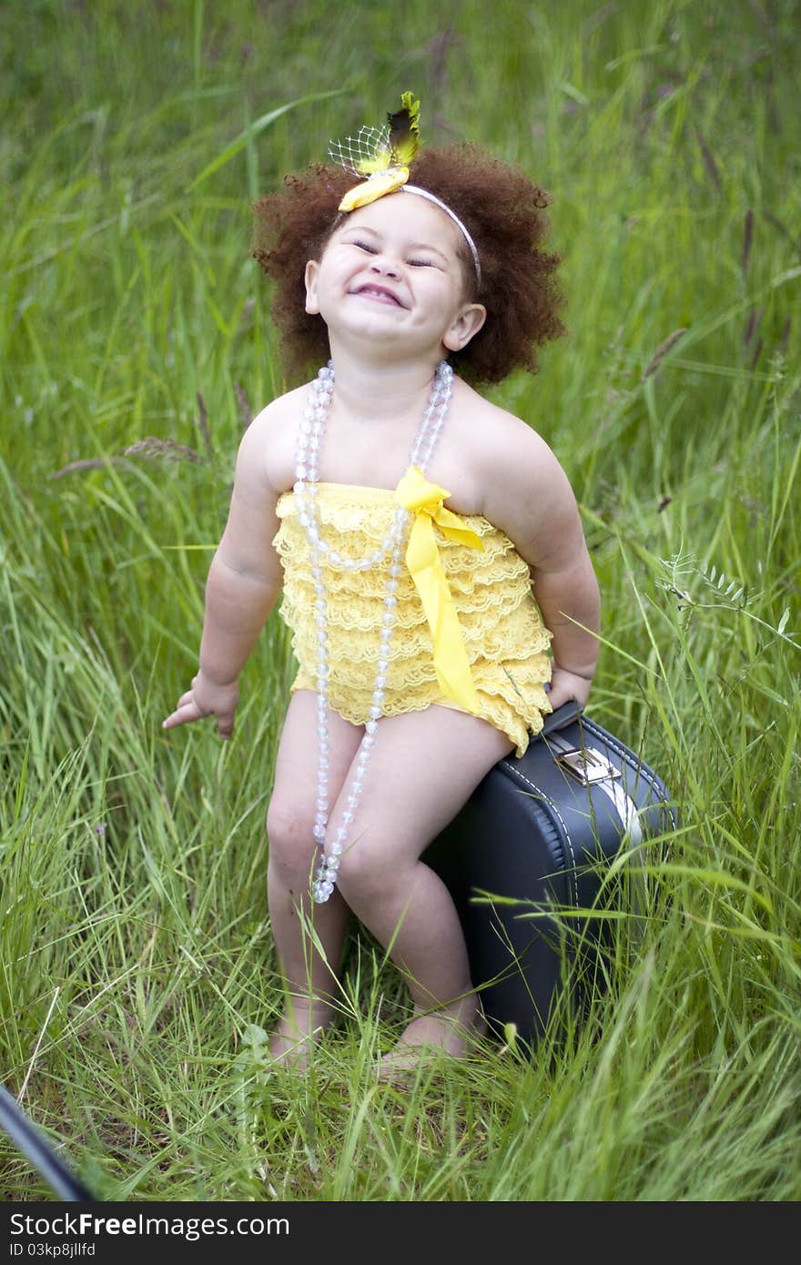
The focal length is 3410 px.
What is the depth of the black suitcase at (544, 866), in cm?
276.7
